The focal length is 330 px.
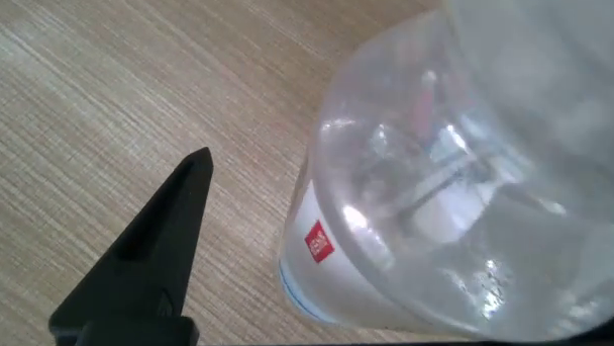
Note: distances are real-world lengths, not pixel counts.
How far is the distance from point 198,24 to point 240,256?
0.545 ft

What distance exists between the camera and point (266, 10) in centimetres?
24.9

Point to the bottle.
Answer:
[454,175]

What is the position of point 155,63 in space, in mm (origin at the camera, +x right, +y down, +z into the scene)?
(-103, -74, 221)

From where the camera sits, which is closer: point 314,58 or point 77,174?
point 77,174

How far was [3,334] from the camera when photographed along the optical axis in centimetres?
16.4

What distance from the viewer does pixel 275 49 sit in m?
0.240

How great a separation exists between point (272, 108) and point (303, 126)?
0.98 inches

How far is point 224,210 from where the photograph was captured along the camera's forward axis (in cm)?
20.1

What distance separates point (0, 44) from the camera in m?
0.207

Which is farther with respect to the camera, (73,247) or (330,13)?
(330,13)

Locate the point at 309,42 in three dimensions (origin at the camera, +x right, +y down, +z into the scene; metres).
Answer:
(0.002, -0.097, 0.246)

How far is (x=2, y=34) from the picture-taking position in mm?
209

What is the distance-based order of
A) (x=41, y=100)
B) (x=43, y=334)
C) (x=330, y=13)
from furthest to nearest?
(x=330, y=13) > (x=41, y=100) > (x=43, y=334)

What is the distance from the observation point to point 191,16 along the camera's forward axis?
9.32 inches

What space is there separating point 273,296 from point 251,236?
0.123 ft

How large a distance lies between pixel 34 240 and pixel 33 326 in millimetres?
45

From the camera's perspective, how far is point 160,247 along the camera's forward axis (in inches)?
3.11
